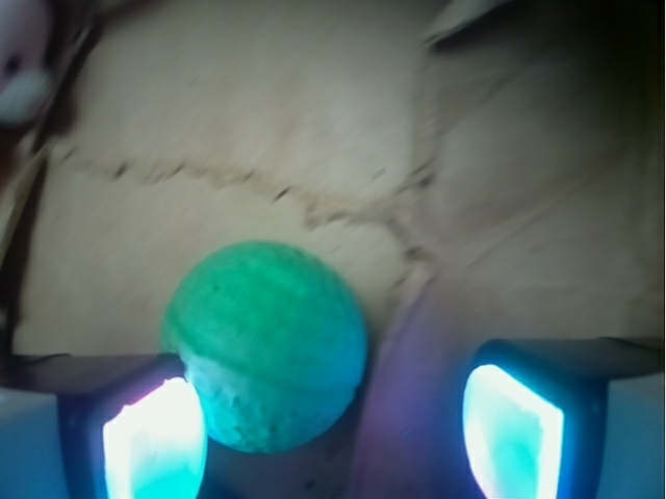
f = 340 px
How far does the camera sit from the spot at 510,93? Roughly 0.085 metres from the viewpoint.
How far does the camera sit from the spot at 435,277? Roughly 0.087 metres from the viewpoint.
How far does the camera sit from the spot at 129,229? Roughly 0.096 metres from the viewpoint.
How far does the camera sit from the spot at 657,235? Roughly 0.079 metres from the viewpoint.
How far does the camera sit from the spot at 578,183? Roughly 0.084 metres from the viewpoint.
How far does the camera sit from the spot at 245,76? Roughly 0.098 metres from the viewpoint.
